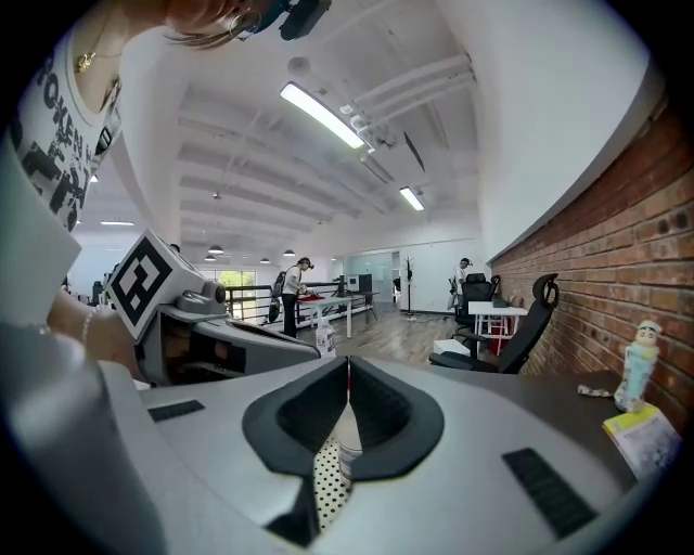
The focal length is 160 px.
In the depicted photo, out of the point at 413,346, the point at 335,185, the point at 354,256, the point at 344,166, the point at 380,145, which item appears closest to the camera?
the point at 380,145

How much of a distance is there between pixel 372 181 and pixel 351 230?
8.481 ft

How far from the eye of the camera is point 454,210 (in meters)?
4.088

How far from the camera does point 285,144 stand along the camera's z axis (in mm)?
2318

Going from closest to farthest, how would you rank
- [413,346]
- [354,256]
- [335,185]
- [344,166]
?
1. [413,346]
2. [344,166]
3. [335,185]
4. [354,256]

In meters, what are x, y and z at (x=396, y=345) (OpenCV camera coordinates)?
(0.775, 1.126, 2.586)

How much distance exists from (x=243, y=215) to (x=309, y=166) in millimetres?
3053

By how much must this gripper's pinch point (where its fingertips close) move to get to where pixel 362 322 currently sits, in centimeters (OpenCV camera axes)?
(33.5, 110.6, 408.9)

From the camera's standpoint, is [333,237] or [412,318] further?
[333,237]

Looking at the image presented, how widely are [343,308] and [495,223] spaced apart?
479.8cm

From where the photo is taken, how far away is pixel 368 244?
19.287 ft

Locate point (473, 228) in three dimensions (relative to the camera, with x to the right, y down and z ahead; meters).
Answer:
(3.386, -1.384, 3.782)

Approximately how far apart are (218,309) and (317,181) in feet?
14.834

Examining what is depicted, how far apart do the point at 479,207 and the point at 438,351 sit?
3.613 m

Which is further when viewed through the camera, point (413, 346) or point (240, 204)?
point (240, 204)

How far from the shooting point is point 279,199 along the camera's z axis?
178.47 inches

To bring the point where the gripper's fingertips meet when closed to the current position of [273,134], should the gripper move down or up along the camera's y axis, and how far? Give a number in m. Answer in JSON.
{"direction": "up", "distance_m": 2.425}

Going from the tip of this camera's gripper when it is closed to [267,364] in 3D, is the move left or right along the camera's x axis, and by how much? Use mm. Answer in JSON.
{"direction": "left", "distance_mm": 52}

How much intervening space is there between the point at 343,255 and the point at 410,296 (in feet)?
9.491

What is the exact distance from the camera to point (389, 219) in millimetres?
5408

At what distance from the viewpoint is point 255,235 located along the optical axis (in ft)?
17.843

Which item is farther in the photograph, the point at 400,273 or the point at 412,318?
the point at 400,273

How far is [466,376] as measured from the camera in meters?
0.446

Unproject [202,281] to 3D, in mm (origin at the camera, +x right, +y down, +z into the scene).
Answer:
(-148, 3, 131)

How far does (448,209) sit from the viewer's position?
4207 mm

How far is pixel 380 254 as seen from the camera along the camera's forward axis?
5.620 metres

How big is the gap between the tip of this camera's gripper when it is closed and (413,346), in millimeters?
2791
